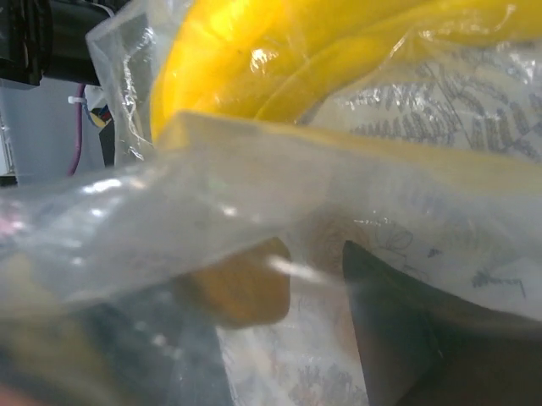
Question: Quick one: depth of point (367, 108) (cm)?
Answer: 14.8 cm

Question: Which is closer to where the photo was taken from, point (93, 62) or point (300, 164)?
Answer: Point (300, 164)

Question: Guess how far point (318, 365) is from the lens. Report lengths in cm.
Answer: 18.1 cm

